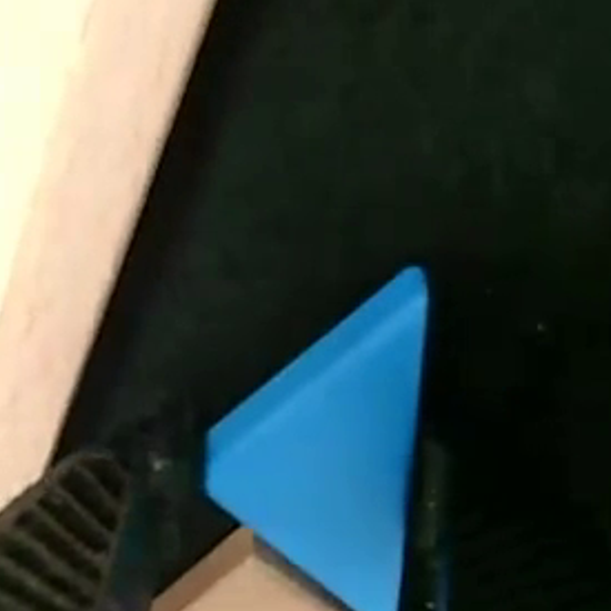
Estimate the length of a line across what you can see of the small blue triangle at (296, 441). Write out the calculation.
Real size ~ 2.4 cm
Endpoints: (208, 433), (414, 452)
Size in the image = sqrt((414 - 208)**2 + (452 - 433)**2) = 207 px
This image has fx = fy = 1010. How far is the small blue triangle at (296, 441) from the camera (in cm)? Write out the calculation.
Depth = focal length * real size / size in the image = 1010 * 2.4 / 207 = 11.7 cm
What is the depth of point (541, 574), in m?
0.098
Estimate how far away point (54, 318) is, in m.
0.109
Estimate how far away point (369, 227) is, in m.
0.106
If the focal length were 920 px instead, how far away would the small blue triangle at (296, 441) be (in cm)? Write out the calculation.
Depth = focal length * real size / size in the image = 920 * 2.4 / 207 = 10.7 cm
